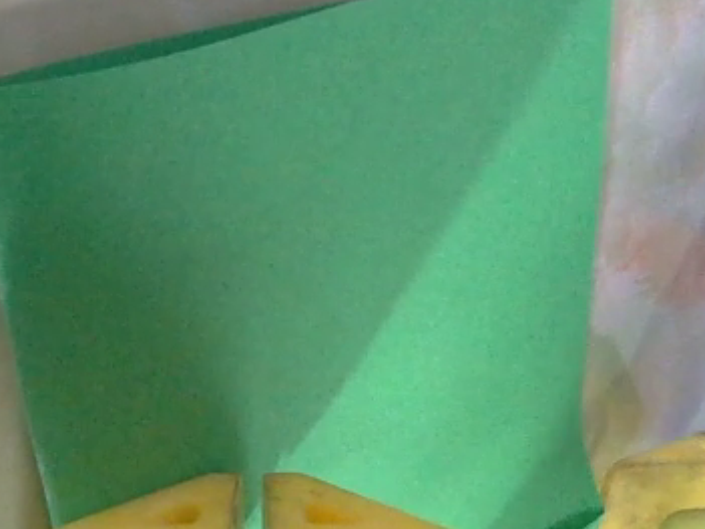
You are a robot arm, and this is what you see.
Looking at point (537, 101) and the paper located at (304, 256), what sits nearer the lens is the paper located at (304, 256).
A straight line from point (75, 375) to the paper located at (304, 256) would be 1.2 inches long.
Of the two, point (675, 149) and point (501, 178), the farther is point (675, 149).
Point (501, 314) lies at roughly 4.9 inches from the camera.
In camera coordinates, point (75, 375) has a depth of 2.9 inches.
Seen from the camera, point (501, 523) lies at a depth of 5.5 inches.
Point (422, 232) has a depth from the camera of 4.2 inches.
The 3D distance between point (537, 101) and point (501, 178) comes to 0.5 inches.
